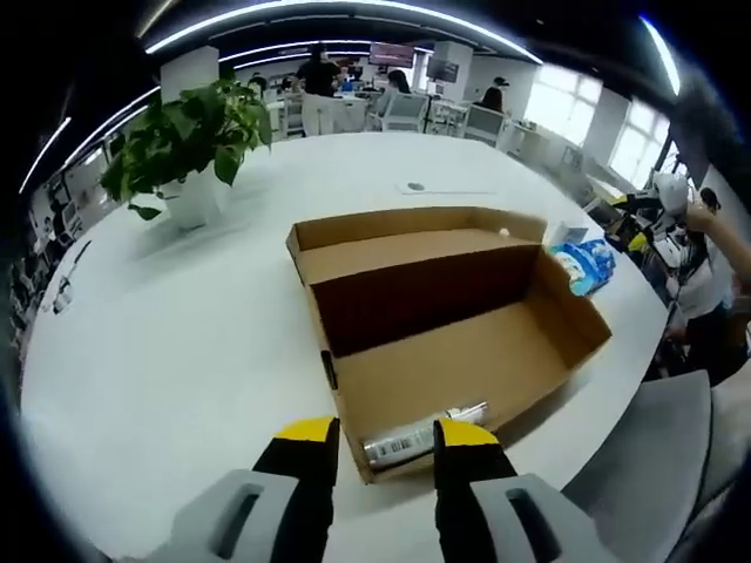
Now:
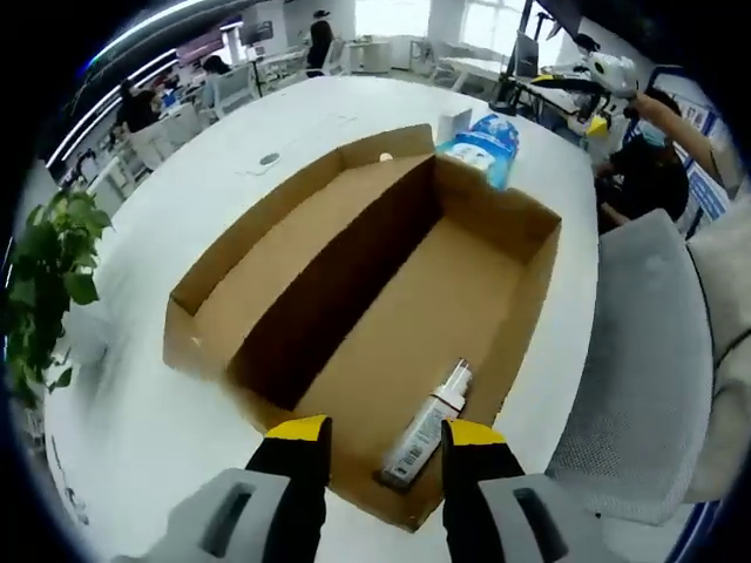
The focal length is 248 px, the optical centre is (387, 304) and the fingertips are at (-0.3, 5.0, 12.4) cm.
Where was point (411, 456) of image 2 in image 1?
[398, 444]
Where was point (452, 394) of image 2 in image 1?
[460, 419]
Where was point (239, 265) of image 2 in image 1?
[353, 243]
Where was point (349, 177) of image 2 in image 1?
[470, 232]
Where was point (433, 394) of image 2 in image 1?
[447, 412]
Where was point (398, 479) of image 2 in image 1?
[376, 459]
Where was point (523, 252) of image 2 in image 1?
[571, 355]
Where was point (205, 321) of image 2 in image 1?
[312, 259]
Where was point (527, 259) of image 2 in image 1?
[571, 363]
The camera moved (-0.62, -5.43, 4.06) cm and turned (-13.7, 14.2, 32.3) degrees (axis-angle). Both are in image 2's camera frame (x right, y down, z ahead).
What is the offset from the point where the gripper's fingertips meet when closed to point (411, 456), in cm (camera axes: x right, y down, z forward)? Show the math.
Same point in image 1: (398, 444)
Lens distortion: too large to triangulate
Depth by eye ≈ 16.0 cm
Right of the camera ≈ 1.8 cm
Down from the camera ≈ 11.4 cm
From the fingertips = (right, down, depth) − fingertips = (1.8, 11.4, 16.0) − (-0.3, 5.0, 12.4) = (2.1, 6.4, 3.6) cm
Is that point where the fingertips would close? no
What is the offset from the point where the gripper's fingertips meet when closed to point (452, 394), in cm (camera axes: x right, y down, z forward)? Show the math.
Same point in image 1: (460, 419)
Lens distortion: large, but it mostly cancels out here
With the camera's turn undone = (460, 419) rotated by (13.7, -14.2, -32.3) degrees = (426, 318)
Shift in y = 318 − 394 = -76 px
Pixels from centre = 318 − 304 = 14 px
Depth = (focal length × move down − pixels from centre × move ahead) ÷ shift = (248 × (-5.43) − 14 × 4.06) ÷ (-76) = (-1346.64 − 56.84) ÷ (-76) = -1403.48 ÷ (-76) = 18.5 cm
Right of the camera ≈ 5.2 cm
Down from the camera ≈ 7.2 cm
From the fingertips = (right, down, depth) − fingertips = (5.2, 7.2, 18.5) − (-0.3, 5.0, 12.4) = (5.5, 2.2, 6.1) cm
Is that point where the fingertips would close? no
